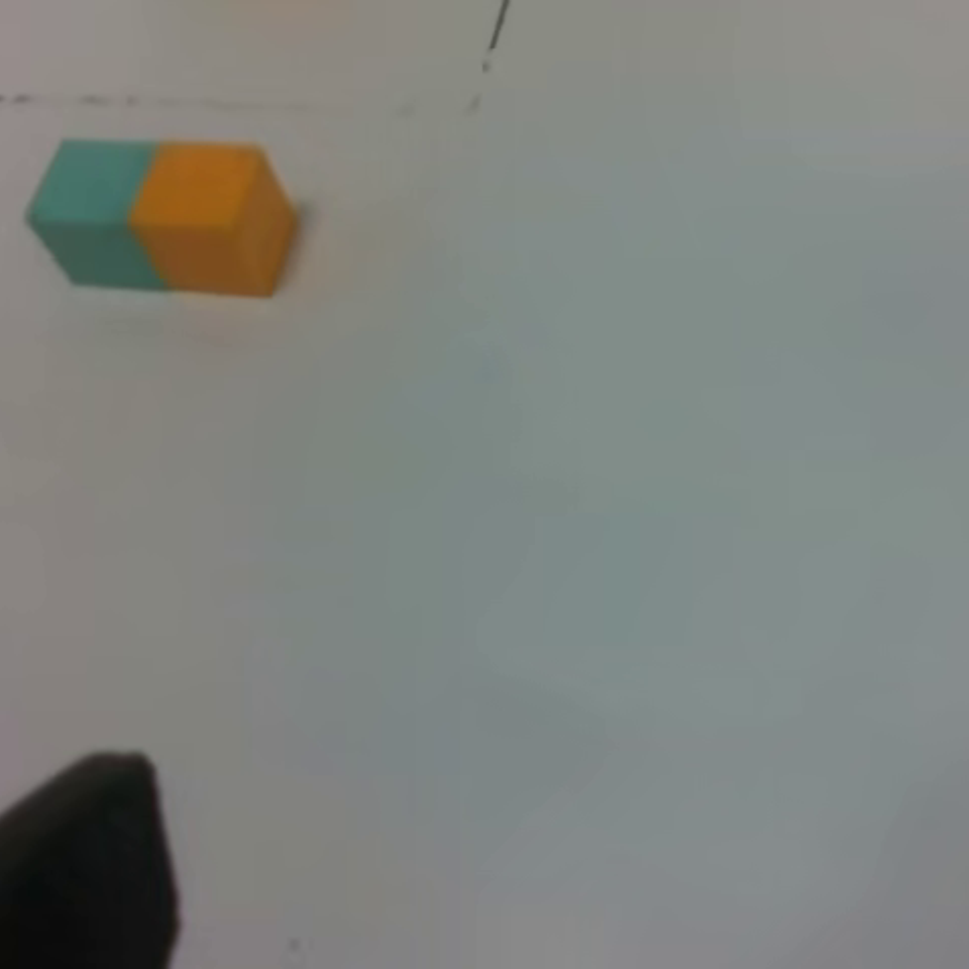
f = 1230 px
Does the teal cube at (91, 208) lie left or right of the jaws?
left
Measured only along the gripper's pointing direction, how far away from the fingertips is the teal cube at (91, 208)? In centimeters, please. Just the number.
33.8
